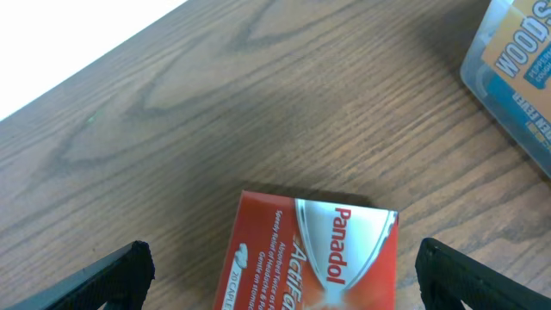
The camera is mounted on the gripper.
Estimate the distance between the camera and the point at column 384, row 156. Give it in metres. 0.187
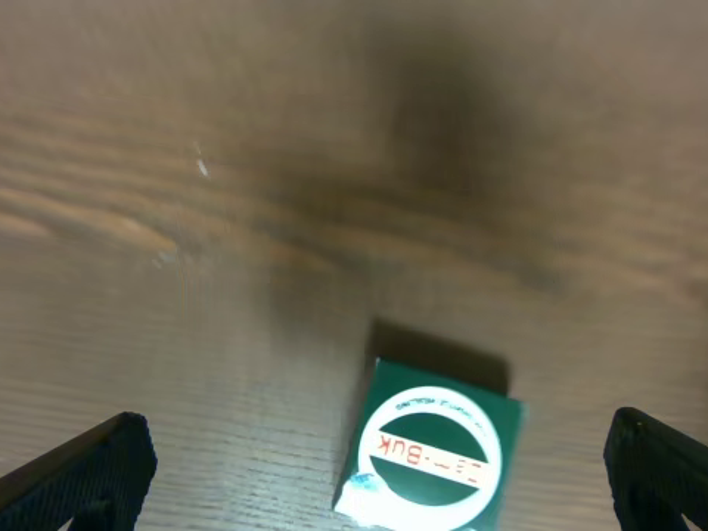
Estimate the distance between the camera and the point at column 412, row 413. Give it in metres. 0.190
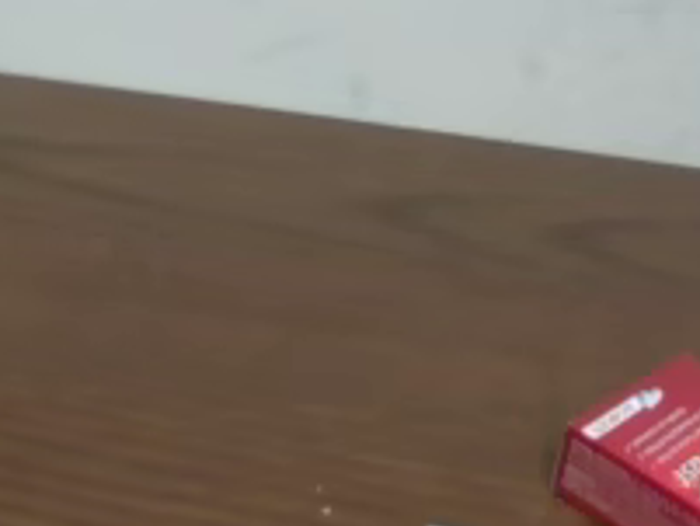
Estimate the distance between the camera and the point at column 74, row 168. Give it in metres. 0.546
